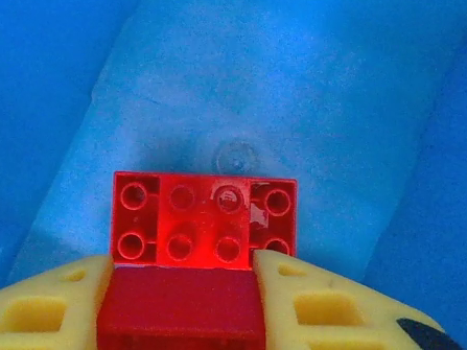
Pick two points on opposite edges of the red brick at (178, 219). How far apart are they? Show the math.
Real size ~ 6.3 cm
Edges: (112, 217), (296, 225)
Size in pixels = sqrt((296 - 112)**2 + (225 - 217)**2) = 184 px
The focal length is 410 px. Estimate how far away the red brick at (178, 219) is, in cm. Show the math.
Depth = focal length * real size / size in pixels = 410 * 6.3 / 184 = 14.0 cm
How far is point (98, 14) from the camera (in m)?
0.13
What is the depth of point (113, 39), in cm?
15.9
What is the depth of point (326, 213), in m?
0.16
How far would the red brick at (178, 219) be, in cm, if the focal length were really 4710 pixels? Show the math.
Depth = focal length * real size / size in pixels = 4710 * 6.3 / 184 = 161.3 cm
